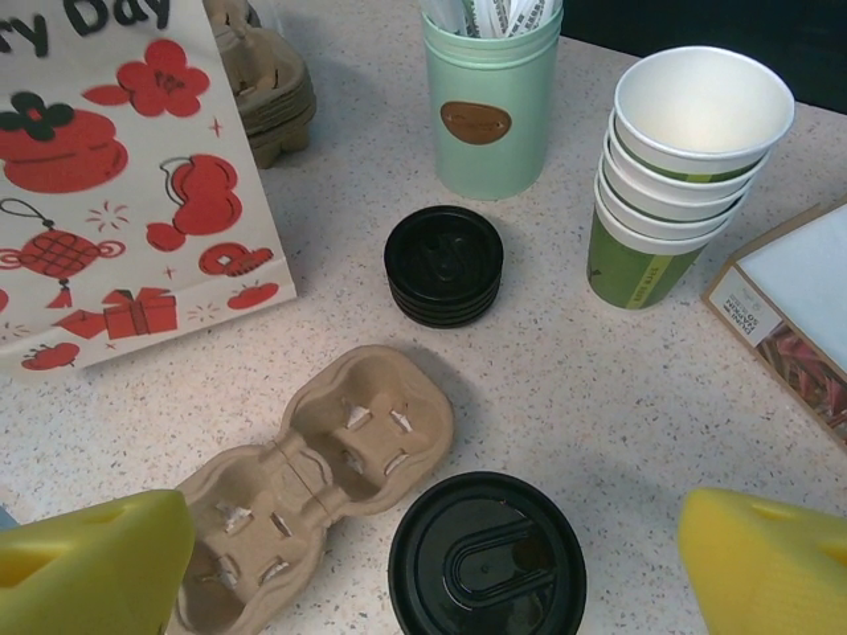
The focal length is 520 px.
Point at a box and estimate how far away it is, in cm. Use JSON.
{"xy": [777, 294], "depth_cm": 36.8}
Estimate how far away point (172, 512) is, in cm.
8.8
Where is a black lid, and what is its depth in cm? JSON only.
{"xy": [486, 561], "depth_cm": 22.6}
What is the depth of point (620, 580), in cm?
32.1
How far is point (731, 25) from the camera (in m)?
0.500
